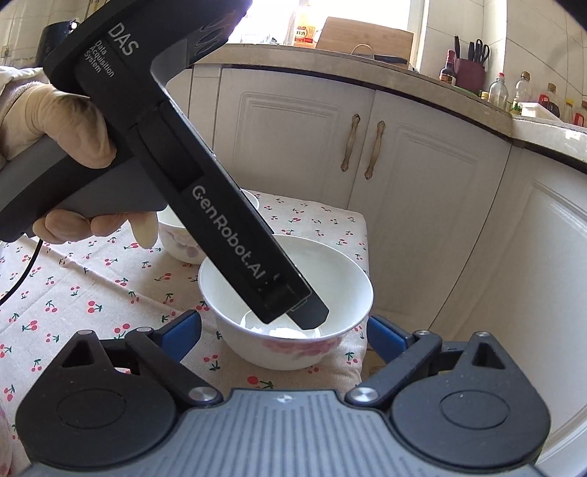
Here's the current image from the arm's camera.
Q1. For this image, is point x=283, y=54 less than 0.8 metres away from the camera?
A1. yes

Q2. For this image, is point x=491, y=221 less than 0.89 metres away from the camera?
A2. yes

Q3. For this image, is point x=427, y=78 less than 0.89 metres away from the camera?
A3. yes

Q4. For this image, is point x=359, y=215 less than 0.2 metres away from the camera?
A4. no

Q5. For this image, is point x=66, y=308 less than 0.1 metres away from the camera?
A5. no

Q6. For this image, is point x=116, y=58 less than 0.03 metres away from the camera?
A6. no

